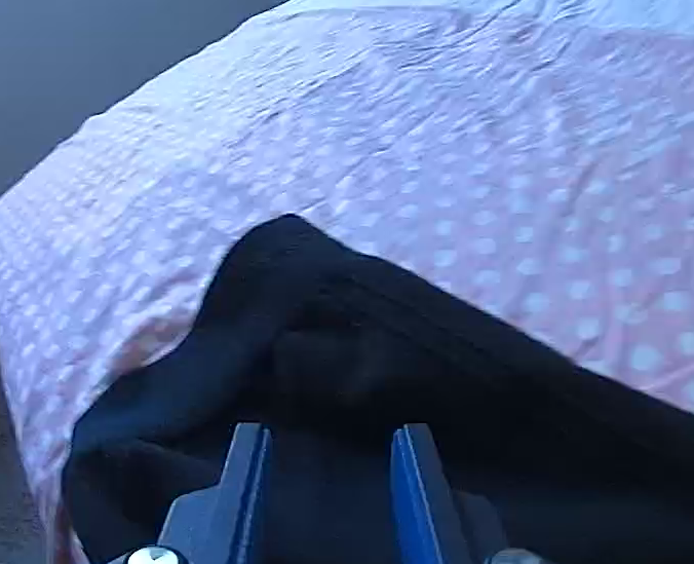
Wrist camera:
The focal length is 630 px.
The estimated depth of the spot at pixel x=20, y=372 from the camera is 30.9 centimeters.
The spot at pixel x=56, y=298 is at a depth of 35.0 centimeters.
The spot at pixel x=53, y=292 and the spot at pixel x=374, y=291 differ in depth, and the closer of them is the spot at pixel x=374, y=291.
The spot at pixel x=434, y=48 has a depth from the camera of 42.7 centimeters.
